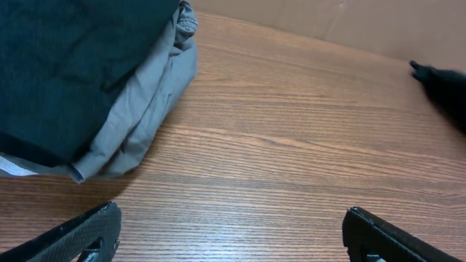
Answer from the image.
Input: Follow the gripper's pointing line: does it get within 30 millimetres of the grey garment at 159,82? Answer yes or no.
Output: no
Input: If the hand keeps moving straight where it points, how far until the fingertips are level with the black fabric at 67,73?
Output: I'd say 7.0 centimetres.
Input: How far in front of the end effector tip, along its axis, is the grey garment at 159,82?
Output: Something like 13.0 centimetres.
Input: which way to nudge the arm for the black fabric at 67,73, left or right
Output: Left, judging by the image.
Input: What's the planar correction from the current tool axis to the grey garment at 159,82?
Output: The sideways and vertical offset from the gripper's axis to the grey garment at 159,82 is 6.4 centimetres to the left and 2.1 centimetres up.
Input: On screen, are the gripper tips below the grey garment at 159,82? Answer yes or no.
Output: Yes.
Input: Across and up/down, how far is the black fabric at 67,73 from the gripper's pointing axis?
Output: Move the gripper 9.9 centimetres to the left and 4.2 centimetres up.
